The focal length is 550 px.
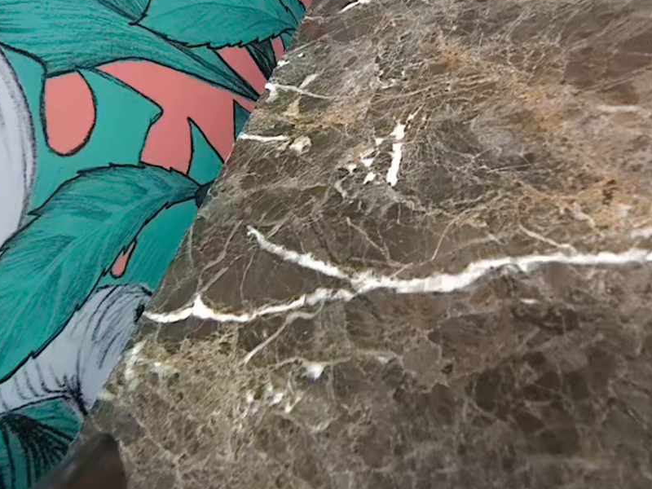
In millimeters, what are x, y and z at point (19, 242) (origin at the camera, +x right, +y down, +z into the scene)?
(-171, -5, 338)

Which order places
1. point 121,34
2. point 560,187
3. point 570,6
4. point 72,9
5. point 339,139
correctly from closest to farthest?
1. point 560,187
2. point 570,6
3. point 339,139
4. point 72,9
5. point 121,34

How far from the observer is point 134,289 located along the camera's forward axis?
0.400 m

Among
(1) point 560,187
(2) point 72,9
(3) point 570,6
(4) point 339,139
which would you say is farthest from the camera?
(2) point 72,9

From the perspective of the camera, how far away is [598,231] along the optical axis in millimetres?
205

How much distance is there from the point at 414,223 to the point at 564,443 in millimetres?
109

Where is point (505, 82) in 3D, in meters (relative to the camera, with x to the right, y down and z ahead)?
(0.094, -0.079, 0.268)

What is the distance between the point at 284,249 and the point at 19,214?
0.157m

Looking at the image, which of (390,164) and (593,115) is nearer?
(593,115)

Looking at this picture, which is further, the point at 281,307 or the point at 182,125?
the point at 182,125

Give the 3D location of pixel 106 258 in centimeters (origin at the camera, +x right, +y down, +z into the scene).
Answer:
(-13.9, 0.5, 38.0)

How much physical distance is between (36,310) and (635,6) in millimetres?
365

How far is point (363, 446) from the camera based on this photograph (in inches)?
8.66

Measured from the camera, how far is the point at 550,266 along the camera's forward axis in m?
0.209

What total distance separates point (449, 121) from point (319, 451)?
15.5cm

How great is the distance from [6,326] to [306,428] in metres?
0.199

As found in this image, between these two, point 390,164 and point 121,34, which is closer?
point 390,164

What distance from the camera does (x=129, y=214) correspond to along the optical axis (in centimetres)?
38.9

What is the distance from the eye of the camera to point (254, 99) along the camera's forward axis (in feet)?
1.540

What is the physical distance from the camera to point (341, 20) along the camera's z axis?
0.384 m

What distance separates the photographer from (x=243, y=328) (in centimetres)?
28.4

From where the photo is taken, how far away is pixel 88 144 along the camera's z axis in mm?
362

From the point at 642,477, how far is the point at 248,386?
0.161m
